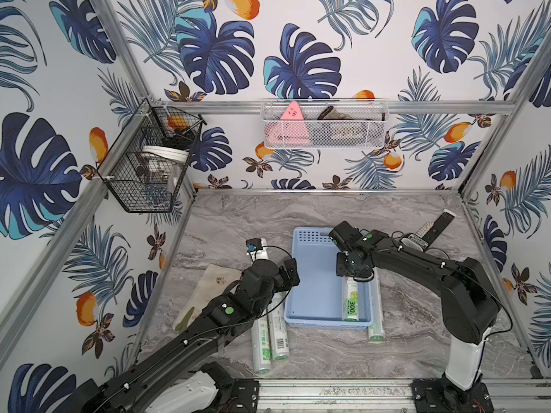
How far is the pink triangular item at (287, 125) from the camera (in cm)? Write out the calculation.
True size ~ 11.6 cm
Edges: (287, 106), (287, 144)
Size in pixels = 144 - 106 = 38 px
Focal length ~ 290 px
Distance = focal length * true size / size in pixels = 290 * 11.6 / 38 = 88.5 cm
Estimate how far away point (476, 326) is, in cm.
49.8
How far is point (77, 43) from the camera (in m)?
0.677
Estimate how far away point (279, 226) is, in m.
1.129
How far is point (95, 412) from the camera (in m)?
0.400
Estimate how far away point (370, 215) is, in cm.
116.2
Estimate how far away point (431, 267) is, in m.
0.545
